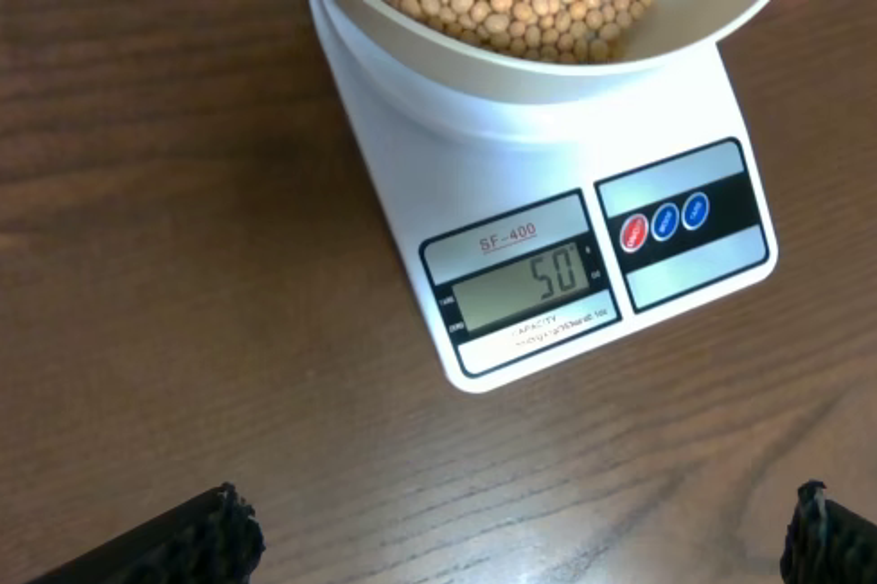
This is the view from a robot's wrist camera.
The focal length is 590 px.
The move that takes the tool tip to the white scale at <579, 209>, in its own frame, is 0.021 m to the right, 0.012 m up and 0.154 m forward.
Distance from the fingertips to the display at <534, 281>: 0.140 m.
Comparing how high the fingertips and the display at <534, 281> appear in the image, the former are lower.
